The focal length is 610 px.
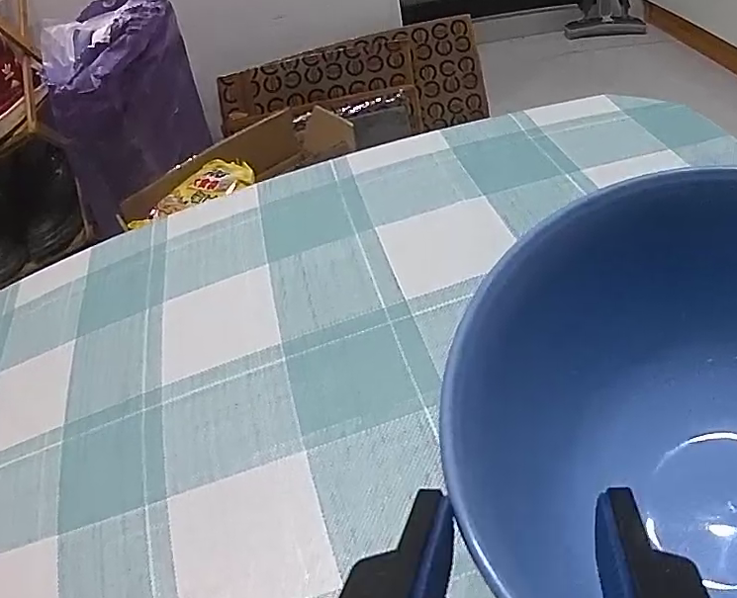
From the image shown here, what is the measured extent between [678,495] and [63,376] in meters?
0.36

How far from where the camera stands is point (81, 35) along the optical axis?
0.73 m

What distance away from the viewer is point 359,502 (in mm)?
255

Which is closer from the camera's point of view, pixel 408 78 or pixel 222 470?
pixel 222 470

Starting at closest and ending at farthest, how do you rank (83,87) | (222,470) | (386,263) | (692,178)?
(692,178)
(222,470)
(386,263)
(83,87)

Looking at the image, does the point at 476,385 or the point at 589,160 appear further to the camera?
the point at 589,160

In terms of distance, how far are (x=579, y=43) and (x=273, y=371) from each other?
1.72m

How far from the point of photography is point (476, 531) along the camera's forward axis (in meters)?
0.12

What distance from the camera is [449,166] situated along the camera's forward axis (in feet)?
1.42

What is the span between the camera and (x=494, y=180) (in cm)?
40.9

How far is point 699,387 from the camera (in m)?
0.19

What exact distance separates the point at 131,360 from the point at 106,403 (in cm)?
3.3

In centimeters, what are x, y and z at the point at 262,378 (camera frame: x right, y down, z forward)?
(-5.8, 4.1, 32.2)

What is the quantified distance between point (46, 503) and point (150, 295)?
0.16 metres

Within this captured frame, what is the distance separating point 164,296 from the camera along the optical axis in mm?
397

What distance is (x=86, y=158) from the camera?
0.80 metres

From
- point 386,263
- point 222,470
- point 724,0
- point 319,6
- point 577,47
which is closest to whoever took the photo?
point 222,470

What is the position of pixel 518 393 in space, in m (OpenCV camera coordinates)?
(0.041, 0.026, 0.162)

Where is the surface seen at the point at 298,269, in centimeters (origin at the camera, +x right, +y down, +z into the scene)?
(-4.5, -1.9, 38.3)

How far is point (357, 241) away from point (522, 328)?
0.765 feet

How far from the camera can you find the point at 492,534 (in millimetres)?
126

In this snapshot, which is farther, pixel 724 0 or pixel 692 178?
pixel 724 0

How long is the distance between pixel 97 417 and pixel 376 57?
0.91m
